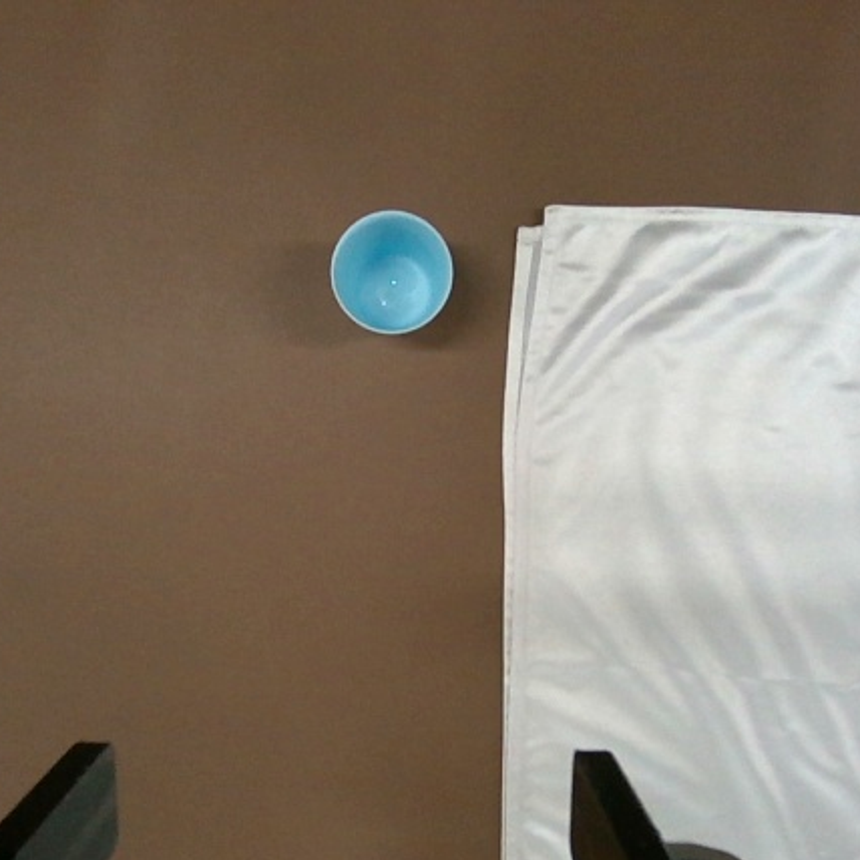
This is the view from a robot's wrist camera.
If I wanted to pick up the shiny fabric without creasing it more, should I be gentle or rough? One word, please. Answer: Gentle
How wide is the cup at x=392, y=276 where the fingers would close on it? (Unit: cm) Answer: About 8.4 cm, judging by the image.
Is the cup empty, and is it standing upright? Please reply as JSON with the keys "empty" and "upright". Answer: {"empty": true, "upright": true}
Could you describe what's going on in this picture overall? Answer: A round blue cup sits on a plain brown surface, seen from above. To its right lies a shiny, silvery-white cloth with some wrinkles. The dark tips of a gripper poke in at the bottom of the view.
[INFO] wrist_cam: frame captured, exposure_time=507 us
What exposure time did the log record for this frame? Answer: The log recorded an exposure time of 507 us.
